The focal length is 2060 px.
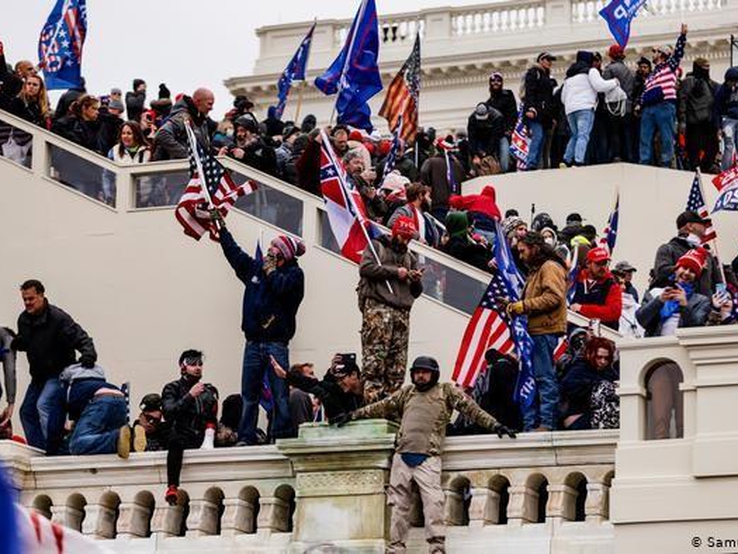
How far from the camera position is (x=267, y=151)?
21622mm

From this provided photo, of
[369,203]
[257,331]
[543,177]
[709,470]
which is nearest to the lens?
[709,470]

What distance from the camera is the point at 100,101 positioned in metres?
25.7

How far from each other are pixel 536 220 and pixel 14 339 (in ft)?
21.3

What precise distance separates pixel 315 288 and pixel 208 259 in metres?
1.36

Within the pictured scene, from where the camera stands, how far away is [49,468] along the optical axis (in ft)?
48.5

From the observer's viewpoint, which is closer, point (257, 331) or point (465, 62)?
point (257, 331)

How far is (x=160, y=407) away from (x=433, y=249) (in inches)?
199

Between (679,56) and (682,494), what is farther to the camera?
(679,56)

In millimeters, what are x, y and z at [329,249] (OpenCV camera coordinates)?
(-384, -267, 20138)

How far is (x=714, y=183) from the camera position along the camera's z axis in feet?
75.9

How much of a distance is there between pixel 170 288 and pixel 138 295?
0.35 metres

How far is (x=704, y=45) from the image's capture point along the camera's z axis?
51.1m

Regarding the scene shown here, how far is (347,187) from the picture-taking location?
1756 cm

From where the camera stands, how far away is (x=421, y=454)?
13.1 m

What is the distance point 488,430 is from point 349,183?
5237mm

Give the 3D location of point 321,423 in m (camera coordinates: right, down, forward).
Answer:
(-0.32, 0.99, 13.95)

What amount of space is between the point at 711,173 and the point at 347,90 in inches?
189

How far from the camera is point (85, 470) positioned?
14650 millimetres

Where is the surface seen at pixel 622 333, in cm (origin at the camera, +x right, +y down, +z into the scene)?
(217, 49, 1769)

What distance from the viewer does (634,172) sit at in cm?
2525

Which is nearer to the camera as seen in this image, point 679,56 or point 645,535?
point 645,535

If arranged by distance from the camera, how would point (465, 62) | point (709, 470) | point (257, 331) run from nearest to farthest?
point (709, 470) < point (257, 331) < point (465, 62)
